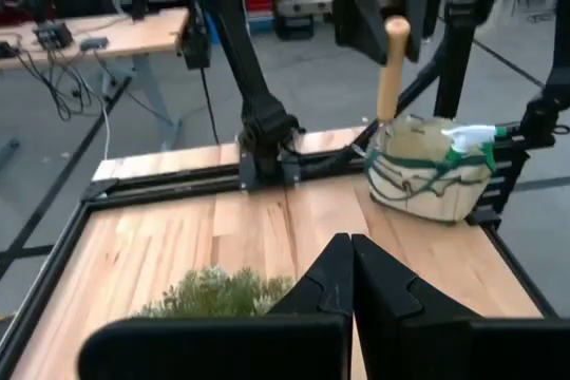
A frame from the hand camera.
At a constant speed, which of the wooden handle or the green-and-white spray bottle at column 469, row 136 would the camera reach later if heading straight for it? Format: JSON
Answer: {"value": "the green-and-white spray bottle"}
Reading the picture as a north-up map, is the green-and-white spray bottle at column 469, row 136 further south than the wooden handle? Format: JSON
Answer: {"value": "yes"}
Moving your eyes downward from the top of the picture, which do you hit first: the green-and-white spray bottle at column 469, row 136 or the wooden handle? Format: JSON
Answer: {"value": "the wooden handle"}
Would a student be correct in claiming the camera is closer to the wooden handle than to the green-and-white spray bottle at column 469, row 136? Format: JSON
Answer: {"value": "yes"}
